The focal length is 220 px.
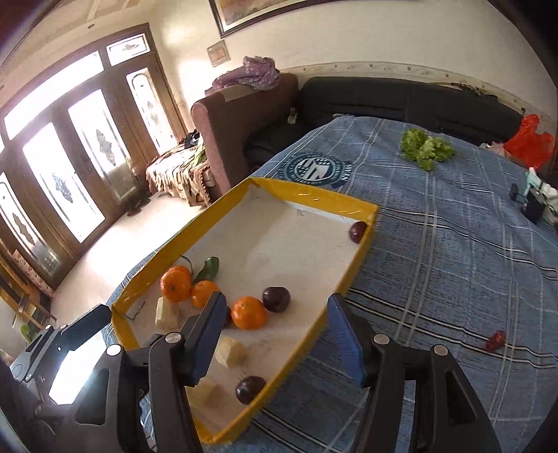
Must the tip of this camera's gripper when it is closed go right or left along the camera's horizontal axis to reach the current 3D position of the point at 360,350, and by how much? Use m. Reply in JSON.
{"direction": "right", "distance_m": 0.031}

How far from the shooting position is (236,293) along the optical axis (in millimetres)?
243

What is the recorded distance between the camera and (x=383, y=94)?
1.031 meters

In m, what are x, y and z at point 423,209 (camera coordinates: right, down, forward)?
(0.221, -0.047, 0.263)

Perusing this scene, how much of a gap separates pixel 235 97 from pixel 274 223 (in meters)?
1.210

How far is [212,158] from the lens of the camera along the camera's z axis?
133.0 centimetres

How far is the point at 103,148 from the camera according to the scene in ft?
6.228

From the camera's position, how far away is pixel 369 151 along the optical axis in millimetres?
416

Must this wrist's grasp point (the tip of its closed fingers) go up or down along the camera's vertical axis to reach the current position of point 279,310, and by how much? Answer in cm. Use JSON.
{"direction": "down", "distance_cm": 3.4}

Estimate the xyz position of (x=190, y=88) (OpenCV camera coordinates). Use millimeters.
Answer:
(-1157, -2066, 2189)

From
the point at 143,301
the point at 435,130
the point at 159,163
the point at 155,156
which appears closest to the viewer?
the point at 143,301

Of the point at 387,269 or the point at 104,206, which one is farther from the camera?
the point at 104,206

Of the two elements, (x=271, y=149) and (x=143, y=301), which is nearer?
(x=143, y=301)

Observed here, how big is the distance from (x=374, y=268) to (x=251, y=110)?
4.511ft

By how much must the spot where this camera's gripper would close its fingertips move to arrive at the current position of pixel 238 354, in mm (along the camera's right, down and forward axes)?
(-36, 69, 47)

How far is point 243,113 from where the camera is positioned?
1.199 metres

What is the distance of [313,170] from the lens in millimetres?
404

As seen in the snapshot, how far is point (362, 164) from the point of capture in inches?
15.04

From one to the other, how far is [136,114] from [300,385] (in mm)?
3257

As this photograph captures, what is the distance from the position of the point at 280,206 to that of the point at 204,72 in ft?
8.763

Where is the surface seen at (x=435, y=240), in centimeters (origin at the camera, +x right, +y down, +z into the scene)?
(21.2, 0.0, 22.8)

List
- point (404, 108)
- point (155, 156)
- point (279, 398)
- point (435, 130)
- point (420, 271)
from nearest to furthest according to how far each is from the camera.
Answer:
point (279, 398) → point (420, 271) → point (435, 130) → point (404, 108) → point (155, 156)

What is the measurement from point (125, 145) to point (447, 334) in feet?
10.630

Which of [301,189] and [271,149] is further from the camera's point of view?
[271,149]

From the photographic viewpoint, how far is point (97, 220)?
2109 mm

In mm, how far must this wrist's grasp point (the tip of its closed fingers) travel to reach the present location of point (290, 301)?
99

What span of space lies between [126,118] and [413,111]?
312.5 centimetres
